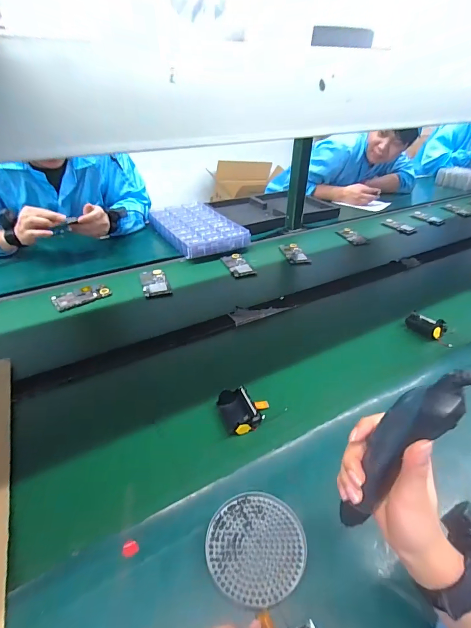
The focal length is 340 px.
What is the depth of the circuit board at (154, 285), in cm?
87.2
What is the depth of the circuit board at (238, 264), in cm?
95.9
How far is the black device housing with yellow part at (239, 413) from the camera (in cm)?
55.3
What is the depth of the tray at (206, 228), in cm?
112.5
